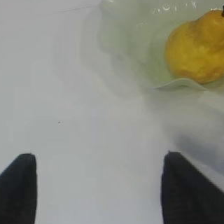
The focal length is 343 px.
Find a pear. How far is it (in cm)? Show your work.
Pixel: (202, 47)
Edges: (190, 22), (219, 79)
Apparent size = sqrt((219 - 190)^2 + (79 - 22)^2) = 64 px
True size ≈ 6.9 cm
Distance = focal length * true size / apparent size = 343 * 6.9 / 64 = 37.0 cm
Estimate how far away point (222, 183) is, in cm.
32.5
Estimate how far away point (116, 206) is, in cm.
32.6
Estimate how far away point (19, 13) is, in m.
0.516
